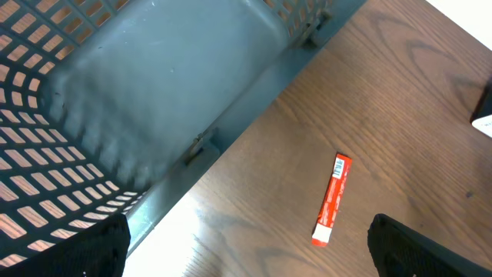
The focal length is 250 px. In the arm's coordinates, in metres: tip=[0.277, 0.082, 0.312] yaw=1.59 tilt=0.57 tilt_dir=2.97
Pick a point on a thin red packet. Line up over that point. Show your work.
Thin red packet: at (328, 211)
Where the gripper would land: (223, 179)
Offset right in the picture ≈ 0.179 m
Offset up in the picture ≈ -0.055 m
Picture right, in the arm's axes = (cos(yaw), sin(yaw)) = (cos(1.59), sin(1.59)) = (-0.019, 1.000)
Picture up, in the arm's axes = (-sin(yaw), cos(yaw)) = (-1.000, -0.019)
Move = offset right * picture right + offset up * picture up = 0.179 * (-0.019, 1.000) + (-0.055) * (-1.000, -0.019) = (0.052, 0.180) m
Goal = tip + move = (0.277, 0.082) + (0.052, 0.180) = (0.329, 0.262) m
Length of the move = sqrt(0.052^2 + 0.180^2) = 0.187 m
Already lined up (within 0.02 m)? 0.187 >= 0.02, so no
